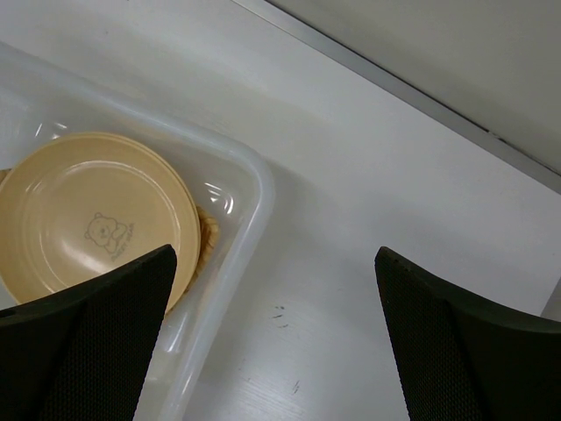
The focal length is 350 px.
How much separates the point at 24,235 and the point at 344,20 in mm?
418

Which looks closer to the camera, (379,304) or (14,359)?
(14,359)

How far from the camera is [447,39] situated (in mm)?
350

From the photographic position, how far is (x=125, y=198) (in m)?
0.349

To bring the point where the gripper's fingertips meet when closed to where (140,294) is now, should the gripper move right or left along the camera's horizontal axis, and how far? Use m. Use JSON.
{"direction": "left", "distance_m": 0.044}

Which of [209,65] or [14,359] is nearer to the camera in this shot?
[14,359]

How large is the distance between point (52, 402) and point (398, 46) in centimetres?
43.6

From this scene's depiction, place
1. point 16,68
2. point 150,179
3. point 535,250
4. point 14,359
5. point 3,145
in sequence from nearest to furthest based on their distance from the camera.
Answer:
1. point 14,359
2. point 16,68
3. point 150,179
4. point 3,145
5. point 535,250

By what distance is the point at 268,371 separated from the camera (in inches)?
16.06

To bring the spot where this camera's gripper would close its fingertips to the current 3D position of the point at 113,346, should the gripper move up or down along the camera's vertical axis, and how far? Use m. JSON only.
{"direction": "down", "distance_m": 0.020}

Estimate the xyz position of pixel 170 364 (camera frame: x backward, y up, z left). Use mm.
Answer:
(-396, -181, 137)

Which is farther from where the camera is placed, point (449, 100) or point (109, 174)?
point (449, 100)

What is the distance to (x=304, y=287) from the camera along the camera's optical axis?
0.411m

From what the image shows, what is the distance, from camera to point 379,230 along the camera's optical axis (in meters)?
0.417

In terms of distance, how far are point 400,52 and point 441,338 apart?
0.398 metres

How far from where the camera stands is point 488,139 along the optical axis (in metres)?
0.442

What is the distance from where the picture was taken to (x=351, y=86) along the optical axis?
0.414 meters

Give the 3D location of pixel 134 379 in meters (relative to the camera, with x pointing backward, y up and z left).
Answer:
(-0.110, -0.056, 0.050)

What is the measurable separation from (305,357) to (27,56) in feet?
1.316

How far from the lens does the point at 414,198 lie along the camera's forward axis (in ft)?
1.379

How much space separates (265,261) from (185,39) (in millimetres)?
276

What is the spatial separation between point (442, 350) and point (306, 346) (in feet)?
1.158

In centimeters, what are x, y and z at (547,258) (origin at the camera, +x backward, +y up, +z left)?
(-43.3, -6.4, -33.0)

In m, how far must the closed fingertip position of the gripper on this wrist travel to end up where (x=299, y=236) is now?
0.262

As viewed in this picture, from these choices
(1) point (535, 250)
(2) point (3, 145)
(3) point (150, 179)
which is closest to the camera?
(3) point (150, 179)

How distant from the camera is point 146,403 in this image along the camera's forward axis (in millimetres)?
394

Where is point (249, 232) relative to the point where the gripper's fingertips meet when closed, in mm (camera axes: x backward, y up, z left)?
(-124, -1, 25)
